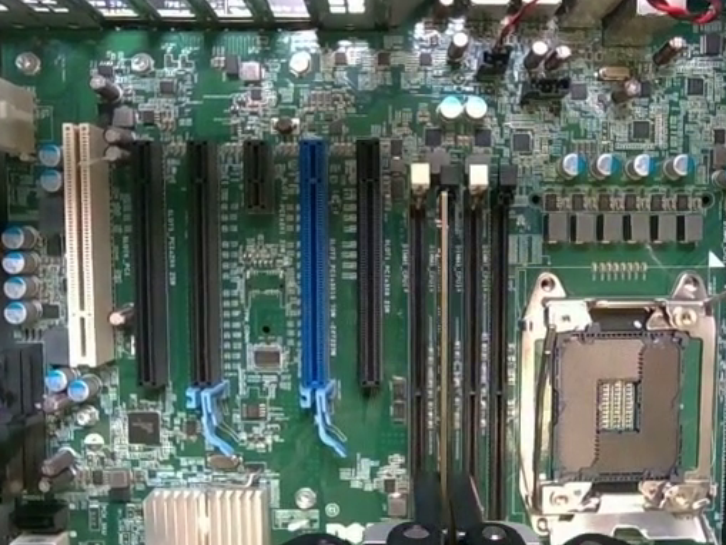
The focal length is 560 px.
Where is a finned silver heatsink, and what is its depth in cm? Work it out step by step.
Location: (200, 531)
Edges: (146, 543), (270, 538)
Size in the image = √((270 - 146)² + (543 - 538)²) = 124 px
Actual size ≈ 4.6 cm
Distance from the camera = focal length × actual size / size in the image = 560 × 4.6 / 124 = 20.8 cm
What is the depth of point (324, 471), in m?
0.217
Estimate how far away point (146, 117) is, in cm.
20.9
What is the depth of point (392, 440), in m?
0.218
